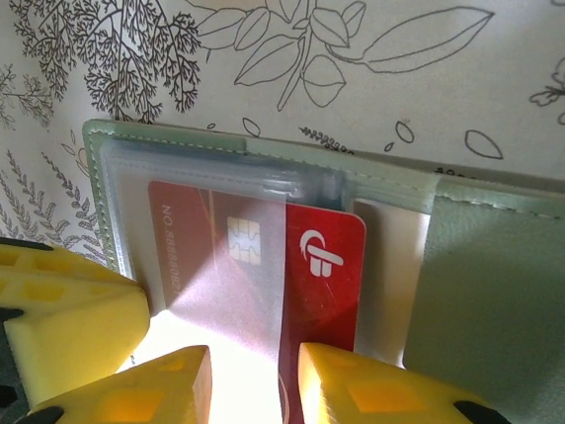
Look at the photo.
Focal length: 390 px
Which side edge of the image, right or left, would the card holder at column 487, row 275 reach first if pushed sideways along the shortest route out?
Right
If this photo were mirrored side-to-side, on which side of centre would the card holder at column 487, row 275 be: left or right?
Left
